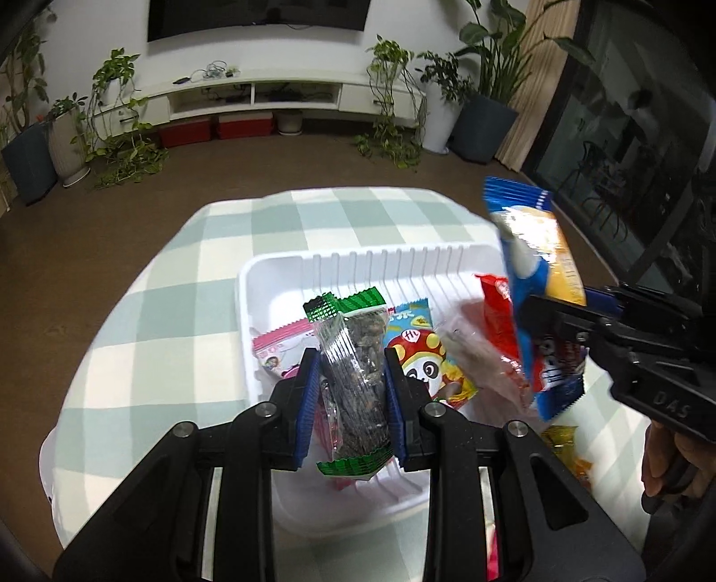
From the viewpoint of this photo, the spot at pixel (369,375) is 0.11 metres away.
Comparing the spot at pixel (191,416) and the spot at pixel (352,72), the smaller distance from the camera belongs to the spot at pixel (191,416).
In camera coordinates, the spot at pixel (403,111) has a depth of 1.58 metres.
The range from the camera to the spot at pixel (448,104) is 1.56 metres.
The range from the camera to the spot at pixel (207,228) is 0.28 metres.
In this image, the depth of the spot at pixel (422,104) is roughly 1.57 metres.
